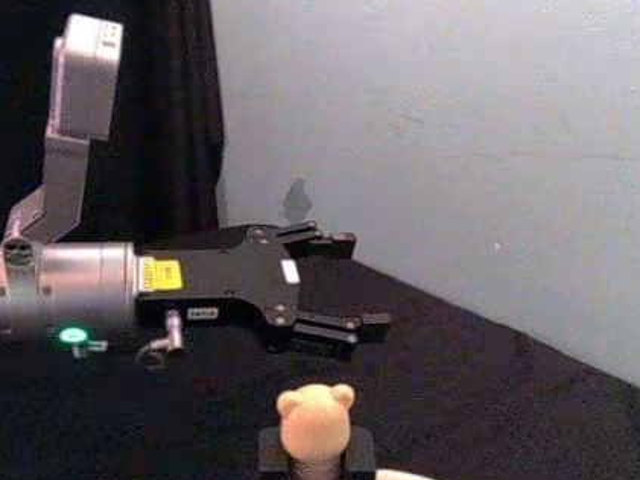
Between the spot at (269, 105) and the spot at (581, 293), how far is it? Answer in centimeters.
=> 50.3 cm
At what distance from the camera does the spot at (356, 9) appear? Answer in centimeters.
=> 68.1 cm
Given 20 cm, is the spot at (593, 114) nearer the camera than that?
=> no
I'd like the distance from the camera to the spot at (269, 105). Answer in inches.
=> 33.7 in
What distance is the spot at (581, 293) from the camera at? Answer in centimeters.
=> 52.8 cm
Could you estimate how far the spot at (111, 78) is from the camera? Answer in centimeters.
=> 24.2 cm
